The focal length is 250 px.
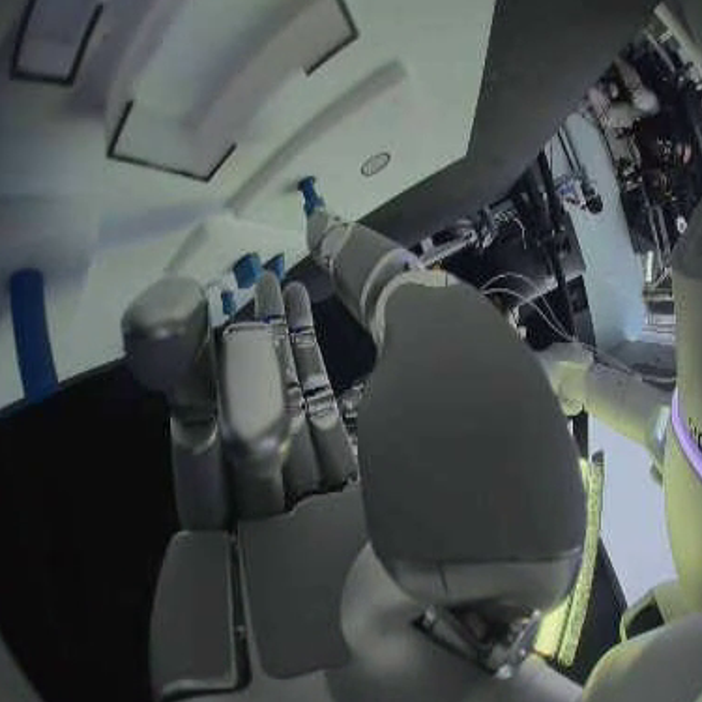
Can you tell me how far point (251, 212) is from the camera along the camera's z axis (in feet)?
0.456

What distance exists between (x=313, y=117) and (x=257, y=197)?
5.0 centimetres

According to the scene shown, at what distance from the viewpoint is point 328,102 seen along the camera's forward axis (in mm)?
91

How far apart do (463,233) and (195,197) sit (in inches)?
61.91

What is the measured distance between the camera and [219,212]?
129 millimetres

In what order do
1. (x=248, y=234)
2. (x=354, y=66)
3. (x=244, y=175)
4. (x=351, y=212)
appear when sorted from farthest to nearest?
1. (x=351, y=212)
2. (x=248, y=234)
3. (x=244, y=175)
4. (x=354, y=66)

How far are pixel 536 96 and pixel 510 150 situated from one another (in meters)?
0.119

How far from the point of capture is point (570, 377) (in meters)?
0.389

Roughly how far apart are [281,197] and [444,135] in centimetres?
13.3

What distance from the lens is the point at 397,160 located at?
16.9cm

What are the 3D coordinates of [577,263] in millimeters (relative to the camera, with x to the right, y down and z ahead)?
(1297, -400, 1043)

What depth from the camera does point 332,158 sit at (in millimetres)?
128

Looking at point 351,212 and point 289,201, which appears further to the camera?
point 351,212

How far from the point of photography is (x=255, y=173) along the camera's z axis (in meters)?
0.117

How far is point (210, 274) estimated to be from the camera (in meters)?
0.187

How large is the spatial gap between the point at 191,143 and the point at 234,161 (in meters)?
0.048

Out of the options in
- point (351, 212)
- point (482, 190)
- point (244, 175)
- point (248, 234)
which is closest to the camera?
point (244, 175)

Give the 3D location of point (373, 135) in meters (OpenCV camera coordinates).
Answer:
(0.012, -0.101, 0.126)

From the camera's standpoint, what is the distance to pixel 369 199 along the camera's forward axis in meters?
0.221

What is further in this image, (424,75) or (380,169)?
(380,169)

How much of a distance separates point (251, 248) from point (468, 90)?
181 millimetres

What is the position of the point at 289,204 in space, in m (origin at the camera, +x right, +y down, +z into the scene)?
(-0.042, -0.078, 0.155)
